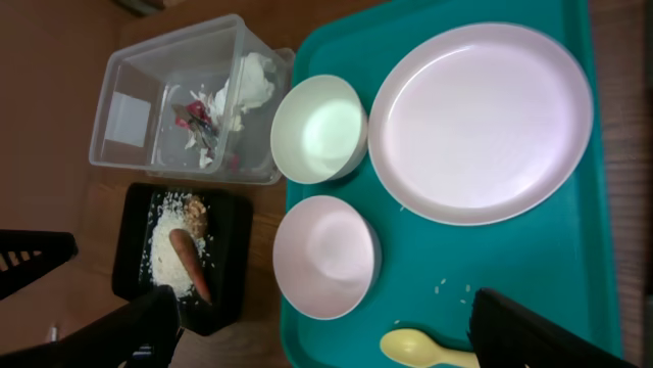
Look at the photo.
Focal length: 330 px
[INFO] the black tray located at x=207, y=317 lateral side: left
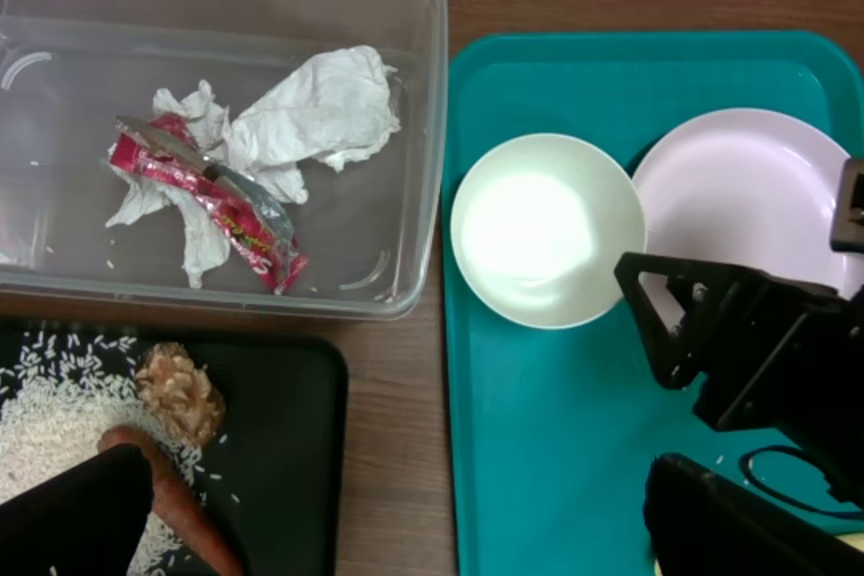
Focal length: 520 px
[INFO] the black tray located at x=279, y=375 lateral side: left
